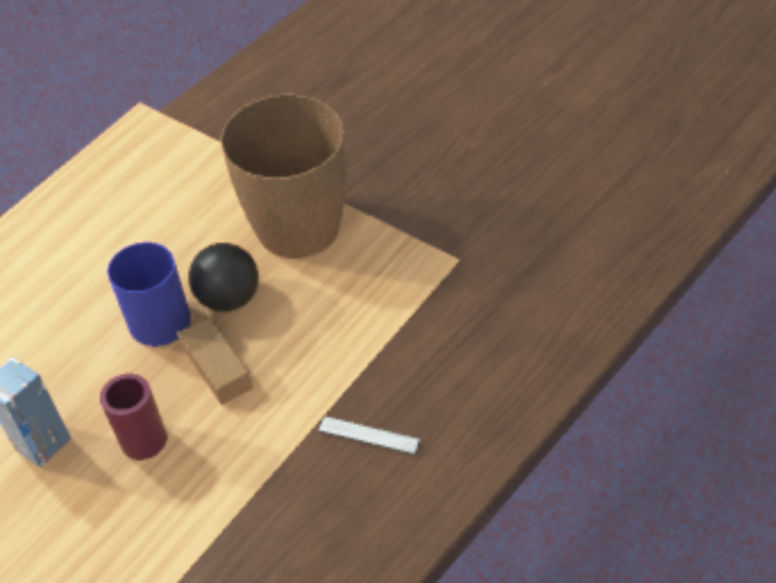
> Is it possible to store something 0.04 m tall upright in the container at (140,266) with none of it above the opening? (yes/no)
Yes.
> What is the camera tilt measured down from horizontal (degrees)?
50
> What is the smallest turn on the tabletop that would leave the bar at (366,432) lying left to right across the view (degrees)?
19
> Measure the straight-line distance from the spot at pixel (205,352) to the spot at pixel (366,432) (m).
0.14
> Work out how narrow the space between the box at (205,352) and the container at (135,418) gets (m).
0.05
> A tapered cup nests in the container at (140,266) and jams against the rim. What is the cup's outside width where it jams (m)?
0.05
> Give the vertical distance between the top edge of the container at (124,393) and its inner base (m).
0.06
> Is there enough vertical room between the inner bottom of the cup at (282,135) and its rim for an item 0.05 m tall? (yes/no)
Yes.
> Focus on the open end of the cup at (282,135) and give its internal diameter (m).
0.10
